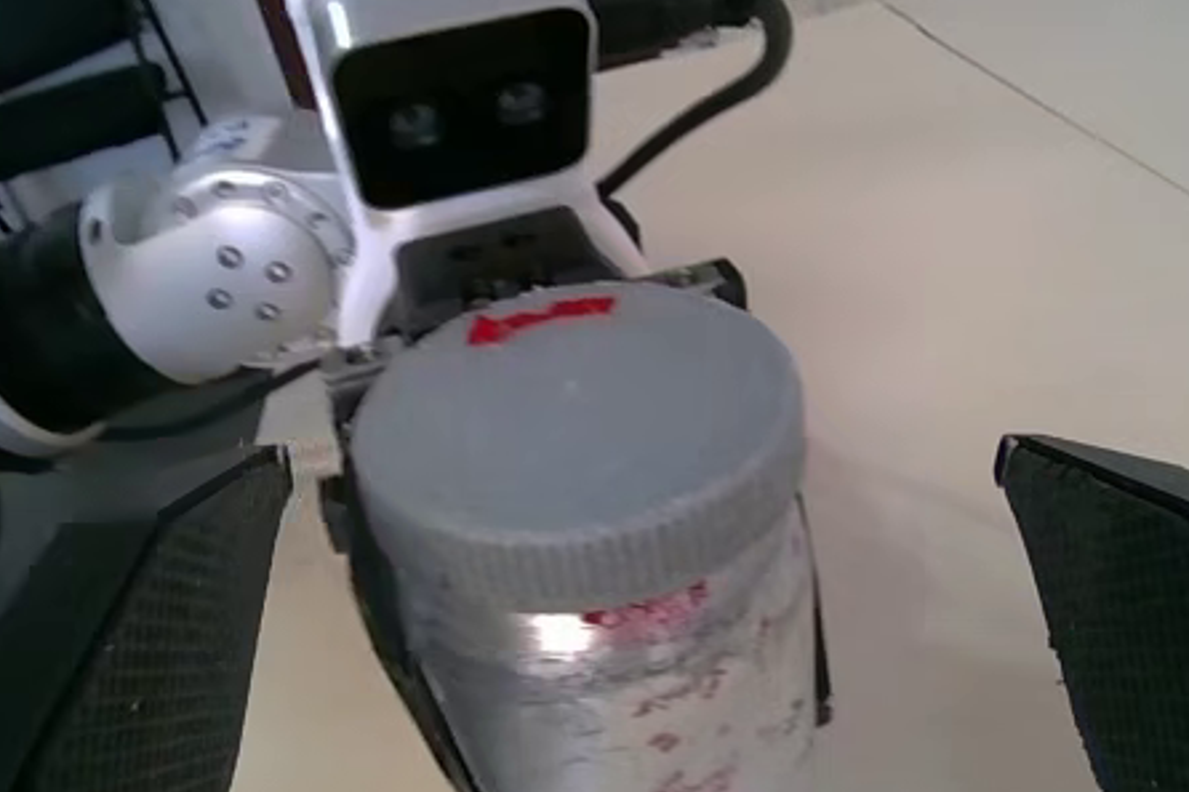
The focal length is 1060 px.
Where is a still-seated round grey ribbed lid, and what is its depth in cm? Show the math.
Location: (579, 446)
Edge pixels: (362, 479), (799, 412)
Apparent size = √((799 − 362)² + (479 − 412)²) = 442 px
True size ≈ 4.6 cm
Depth = focal length × true size ÷ apparent size = 1060 × 4.6 ÷ 442 = 11.0 cm
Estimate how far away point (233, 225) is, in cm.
26.4
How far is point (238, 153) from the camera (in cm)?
26.6
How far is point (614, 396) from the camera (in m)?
0.12
